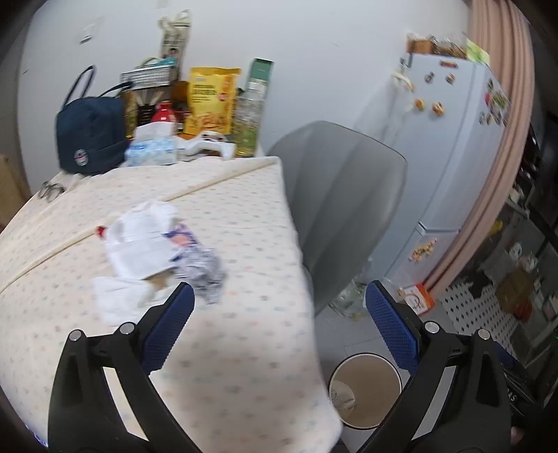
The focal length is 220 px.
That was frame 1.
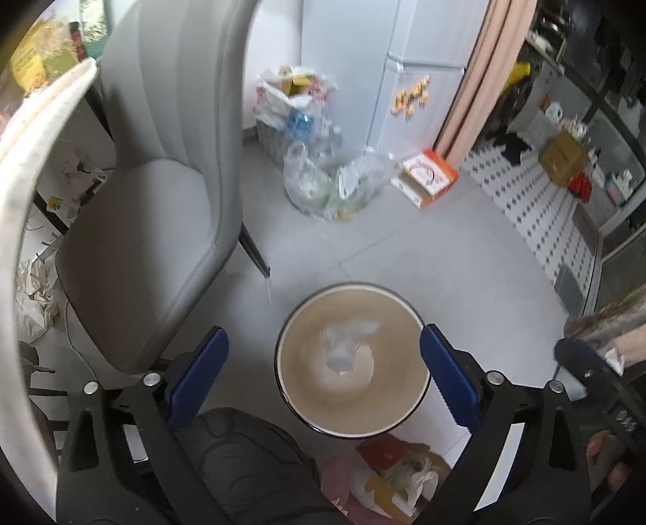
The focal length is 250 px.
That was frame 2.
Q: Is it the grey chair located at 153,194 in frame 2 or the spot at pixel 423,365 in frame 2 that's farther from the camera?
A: grey chair located at 153,194 in frame 2
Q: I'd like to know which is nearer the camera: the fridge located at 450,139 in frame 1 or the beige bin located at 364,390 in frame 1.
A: beige bin
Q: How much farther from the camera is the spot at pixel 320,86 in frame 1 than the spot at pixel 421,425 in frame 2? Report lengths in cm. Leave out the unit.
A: 26.7
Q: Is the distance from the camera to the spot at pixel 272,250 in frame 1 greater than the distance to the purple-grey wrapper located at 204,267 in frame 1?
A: yes
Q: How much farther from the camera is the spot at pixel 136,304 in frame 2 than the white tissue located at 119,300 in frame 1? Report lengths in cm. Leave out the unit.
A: 15.9
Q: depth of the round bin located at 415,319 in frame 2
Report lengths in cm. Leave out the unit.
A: 37.0
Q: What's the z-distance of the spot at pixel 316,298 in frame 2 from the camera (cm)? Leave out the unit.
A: 37.7
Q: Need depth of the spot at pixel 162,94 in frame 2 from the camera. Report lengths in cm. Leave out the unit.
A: 33.3
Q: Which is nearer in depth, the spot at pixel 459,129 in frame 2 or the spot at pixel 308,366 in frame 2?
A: spot at pixel 308,366 in frame 2
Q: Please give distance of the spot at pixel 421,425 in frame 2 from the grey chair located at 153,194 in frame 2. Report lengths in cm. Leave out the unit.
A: 99.2
